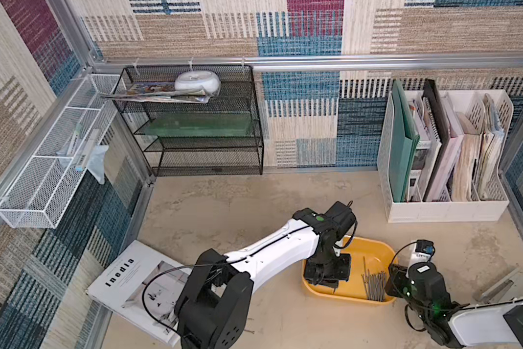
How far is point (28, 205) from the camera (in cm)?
70.1
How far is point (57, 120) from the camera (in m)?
0.79
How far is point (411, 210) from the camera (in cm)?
105.1
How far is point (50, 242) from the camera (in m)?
0.81
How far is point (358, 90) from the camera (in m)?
1.05
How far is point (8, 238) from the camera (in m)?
0.70
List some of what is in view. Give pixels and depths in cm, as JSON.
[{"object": "green folder", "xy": [405, 136], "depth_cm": 86.8}, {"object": "white round object on shelf", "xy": [197, 80], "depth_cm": 91.0}, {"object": "metal clip at right", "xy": [513, 283], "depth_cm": 94.1}, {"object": "black wire mesh shelf", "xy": [190, 120], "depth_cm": 109.6}, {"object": "white file organizer box", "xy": [443, 155], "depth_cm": 90.2}]
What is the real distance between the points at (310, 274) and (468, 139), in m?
0.56
